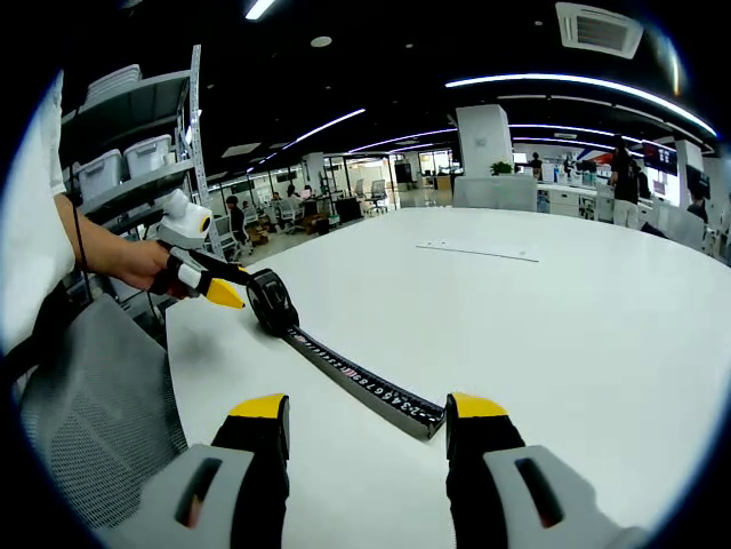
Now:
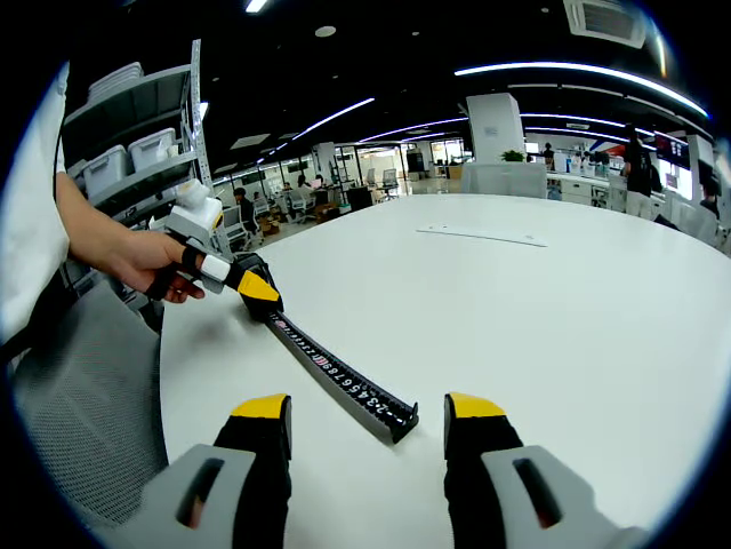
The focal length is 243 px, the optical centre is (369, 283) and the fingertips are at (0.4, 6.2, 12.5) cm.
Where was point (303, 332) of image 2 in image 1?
[325, 346]
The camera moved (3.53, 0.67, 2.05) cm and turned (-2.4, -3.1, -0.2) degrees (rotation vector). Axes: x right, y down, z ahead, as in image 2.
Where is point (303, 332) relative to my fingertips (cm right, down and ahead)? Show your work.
Same point in image 1: (325, 346)
Lens distortion: small
Without the rotation = (325, 346) rotated by (2.4, 3.1, 0.2) degrees = (339, 335)
Parallax in x = 339 - 303 = 36 px
Pixels from centre = 339 - 369 = -30 px
Depth = (focal length * move right - pixels from centre * move ahead) / parallax = (243 * 3.53 - (-30) * 2.05) / 36 = (857.79 - (-61.5)) / 36 = 919.29 / 36 = 25.5 cm
Right of the camera ~ -7.3 cm
Down from the camera ~ 5.4 cm
Offset = (right, down, depth) - fingertips = (-7.3, 5.4, 25.5) - (0.4, 6.2, 12.5) = (-7.7, -0.8, 13.0) cm
Between the fingers? no
